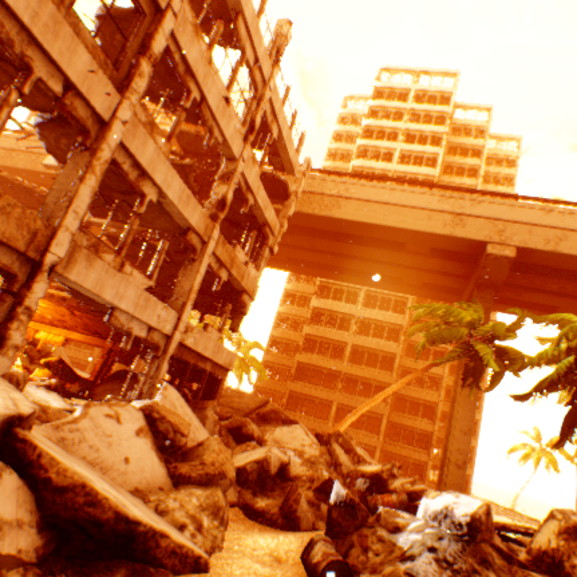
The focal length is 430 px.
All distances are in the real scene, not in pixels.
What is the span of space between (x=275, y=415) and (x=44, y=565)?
60.1 feet

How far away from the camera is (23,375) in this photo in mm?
7807

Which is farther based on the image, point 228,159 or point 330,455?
point 228,159

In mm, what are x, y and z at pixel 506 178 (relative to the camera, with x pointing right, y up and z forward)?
(30343, 15143, 58212)

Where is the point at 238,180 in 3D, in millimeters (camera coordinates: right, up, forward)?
(-1612, 3636, 14643)

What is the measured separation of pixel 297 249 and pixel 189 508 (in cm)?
2998

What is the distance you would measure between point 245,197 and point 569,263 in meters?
21.2

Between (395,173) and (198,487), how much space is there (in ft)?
155

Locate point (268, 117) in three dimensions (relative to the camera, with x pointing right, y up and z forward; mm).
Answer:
(-675, 6265, 15958)

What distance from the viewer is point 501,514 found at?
3566 centimetres

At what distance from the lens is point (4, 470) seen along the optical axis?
148 inches

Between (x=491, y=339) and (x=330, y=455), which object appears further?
(x=491, y=339)

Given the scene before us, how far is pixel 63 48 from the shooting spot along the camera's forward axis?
7431 millimetres

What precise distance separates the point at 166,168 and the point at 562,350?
18.9 m

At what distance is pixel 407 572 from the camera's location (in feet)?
19.5

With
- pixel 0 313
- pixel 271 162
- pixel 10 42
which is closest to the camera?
pixel 10 42

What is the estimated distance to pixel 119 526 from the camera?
4.11m

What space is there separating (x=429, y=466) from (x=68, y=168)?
141 ft

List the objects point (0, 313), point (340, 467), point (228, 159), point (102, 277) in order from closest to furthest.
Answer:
1. point (0, 313)
2. point (102, 277)
3. point (340, 467)
4. point (228, 159)

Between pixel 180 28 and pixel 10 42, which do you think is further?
pixel 180 28

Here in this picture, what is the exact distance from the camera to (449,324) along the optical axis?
21.9 m

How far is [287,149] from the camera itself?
59.3 ft

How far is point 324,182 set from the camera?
29515mm
